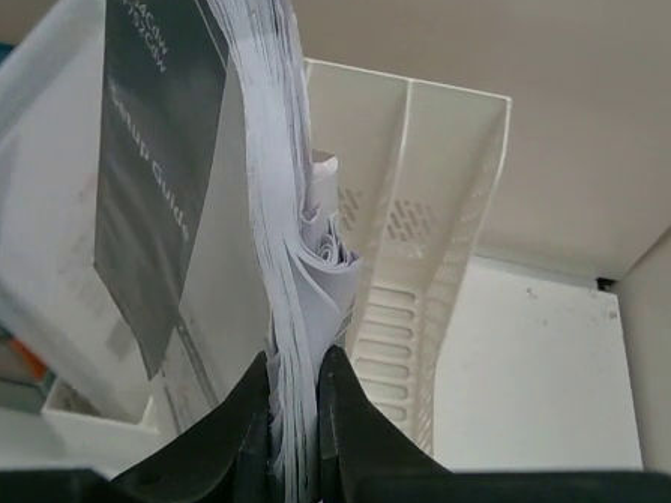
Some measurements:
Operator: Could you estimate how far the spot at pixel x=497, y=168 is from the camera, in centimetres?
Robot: Roughly 47.1 cm
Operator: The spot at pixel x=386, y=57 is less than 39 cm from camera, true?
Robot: Nope
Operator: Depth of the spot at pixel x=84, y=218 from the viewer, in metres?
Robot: Roughly 0.431 m
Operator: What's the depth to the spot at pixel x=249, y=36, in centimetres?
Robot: Roughly 12.1 cm
